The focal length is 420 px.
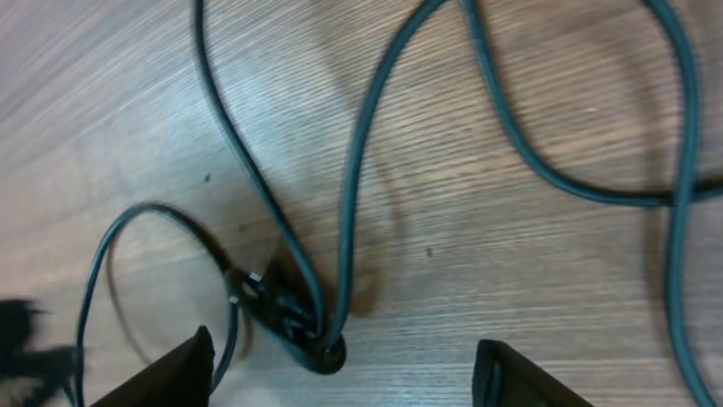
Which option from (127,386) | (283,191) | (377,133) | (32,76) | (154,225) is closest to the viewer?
(127,386)

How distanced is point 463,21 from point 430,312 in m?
0.13

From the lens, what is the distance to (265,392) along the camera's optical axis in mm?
257

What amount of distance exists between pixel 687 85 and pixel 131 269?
0.33m

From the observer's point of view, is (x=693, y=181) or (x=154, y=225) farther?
(x=154, y=225)

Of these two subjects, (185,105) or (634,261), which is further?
(185,105)

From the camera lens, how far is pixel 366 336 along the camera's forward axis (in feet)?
0.73

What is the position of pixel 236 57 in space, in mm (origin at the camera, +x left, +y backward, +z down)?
(69, -230, -81)

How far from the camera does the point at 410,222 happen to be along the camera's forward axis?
203 millimetres

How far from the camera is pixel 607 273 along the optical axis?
0.17 m

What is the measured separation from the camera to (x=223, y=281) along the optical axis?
0.26 meters

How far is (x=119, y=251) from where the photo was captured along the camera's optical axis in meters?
0.29

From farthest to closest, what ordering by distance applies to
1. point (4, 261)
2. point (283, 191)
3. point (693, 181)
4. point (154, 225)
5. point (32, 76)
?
point (4, 261) → point (32, 76) → point (154, 225) → point (283, 191) → point (693, 181)

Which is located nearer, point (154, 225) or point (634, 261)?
point (634, 261)

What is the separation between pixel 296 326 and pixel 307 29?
0.15 metres

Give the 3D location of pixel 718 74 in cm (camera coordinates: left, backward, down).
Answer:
(-12.5, -15.0, -4.5)

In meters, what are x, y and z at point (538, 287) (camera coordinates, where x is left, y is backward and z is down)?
(-0.077, -0.185, 0.037)

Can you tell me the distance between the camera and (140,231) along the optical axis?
28.1 cm

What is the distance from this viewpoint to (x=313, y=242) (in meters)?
0.23

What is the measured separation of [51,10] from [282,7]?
0.637 feet

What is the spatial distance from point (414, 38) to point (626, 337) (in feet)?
0.51

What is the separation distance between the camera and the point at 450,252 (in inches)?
7.79

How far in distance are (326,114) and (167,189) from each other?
0.408 ft
